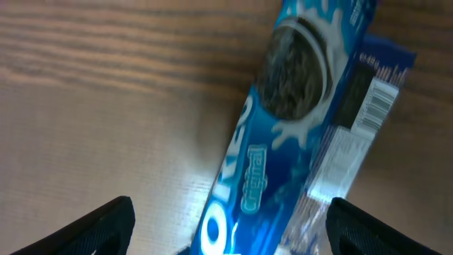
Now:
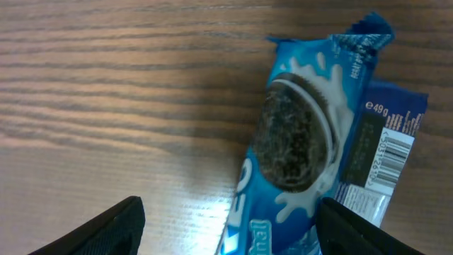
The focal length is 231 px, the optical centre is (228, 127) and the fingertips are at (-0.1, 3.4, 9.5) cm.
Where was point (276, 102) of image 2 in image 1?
[280, 42]
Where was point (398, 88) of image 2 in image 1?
[391, 45]
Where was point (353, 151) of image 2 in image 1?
[344, 98]
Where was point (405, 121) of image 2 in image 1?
[393, 75]
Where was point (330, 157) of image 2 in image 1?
[323, 94]
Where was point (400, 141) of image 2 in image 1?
[386, 92]
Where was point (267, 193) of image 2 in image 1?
[265, 122]
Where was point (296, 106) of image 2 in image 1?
[298, 46]
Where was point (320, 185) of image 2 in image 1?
[312, 120]
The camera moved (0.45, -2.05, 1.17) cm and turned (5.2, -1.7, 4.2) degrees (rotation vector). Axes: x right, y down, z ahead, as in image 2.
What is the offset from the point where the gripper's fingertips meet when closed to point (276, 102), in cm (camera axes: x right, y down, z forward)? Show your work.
Match in image 1: (280, 42)
Lens distortion: small
With the camera's turn undone = (280, 42) rotated by (-5.2, 1.7, -4.2) degrees = (280, 61)
Shift in y = 61 - 102 = -41 px
Pixels from centre = 61 - 127 = -66 px
Depth = (focal length * move down - pixels from centre * move ahead) / shift = (231 * (-2.05) - (-66) * 1.17) / (-41) = (-473.55 - (-77.22)) / (-41) = -396.33 / (-41) = 9.7 cm
Right of the camera = (x - centre x) * depth / focal length = (276 - 228) * 9.7 / 231 = 2.0 cm
Down from the camera = (y - centre y) * depth / focal length = (102 - 127) * 9.7 / 231 = -1.0 cm
Offset = (right, down, depth) - fingertips = (2.0, -1.0, 9.7) - (-0.1, 3.4, 9.5) = (2.1, -4.4, 0.2) cm
If I closed now, would that point be between the fingertips? no
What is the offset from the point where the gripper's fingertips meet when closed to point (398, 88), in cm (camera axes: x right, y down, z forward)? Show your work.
Match in image 1: (391, 45)
Lens distortion: small
With the camera's turn undone = (391, 45) rotated by (-5.2, 1.7, -4.2) degrees = (391, 55)
Shift in y = 55 - 88 = -33 px
Pixels from centre = 55 - 127 = -72 px
Depth = (focal length * move down - pixels from centre * move ahead) / shift = (231 * (-2.05) - (-72) * 1.17) / (-33) = (-473.55 - (-84.24)) / (-33) = -389.31 / (-33) = 11.8 cm
Right of the camera: about 8.8 cm
Down from the camera: about -2.1 cm
Offset = (right, down, depth) - fingertips = (8.8, -2.1, 11.8) - (-0.1, 3.4, 9.5) = (8.9, -5.5, 2.3) cm
If I closed now, would that point be between the fingertips? no
